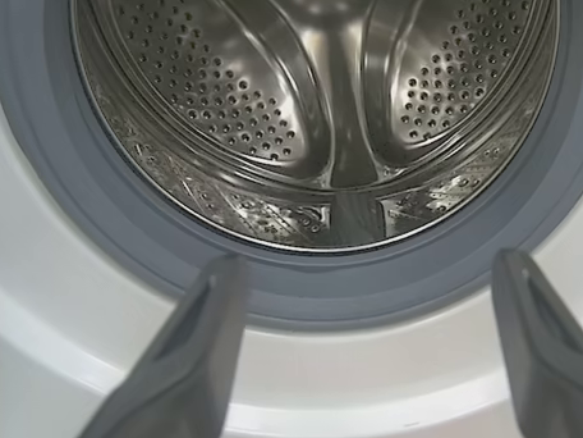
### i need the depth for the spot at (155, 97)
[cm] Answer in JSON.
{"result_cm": 73.2}

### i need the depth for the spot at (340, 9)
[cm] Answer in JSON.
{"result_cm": 67.6}

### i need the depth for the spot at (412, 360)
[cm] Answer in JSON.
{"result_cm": 43.0}

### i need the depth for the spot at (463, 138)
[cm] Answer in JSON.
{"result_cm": 72.1}

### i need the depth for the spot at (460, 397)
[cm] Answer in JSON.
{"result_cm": 43.1}

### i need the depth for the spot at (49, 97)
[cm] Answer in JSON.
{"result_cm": 35.1}

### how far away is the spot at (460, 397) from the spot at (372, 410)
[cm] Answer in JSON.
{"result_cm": 6.4}

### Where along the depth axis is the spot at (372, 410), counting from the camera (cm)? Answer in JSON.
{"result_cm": 44.5}

